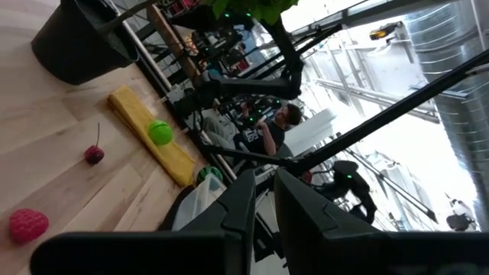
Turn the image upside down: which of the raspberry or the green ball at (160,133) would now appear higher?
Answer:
The raspberry
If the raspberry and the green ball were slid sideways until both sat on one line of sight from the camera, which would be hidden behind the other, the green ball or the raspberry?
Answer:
The green ball
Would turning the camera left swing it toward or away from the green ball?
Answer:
Toward
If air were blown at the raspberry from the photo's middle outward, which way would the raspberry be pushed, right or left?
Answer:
Left
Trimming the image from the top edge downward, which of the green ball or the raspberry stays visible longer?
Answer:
The raspberry
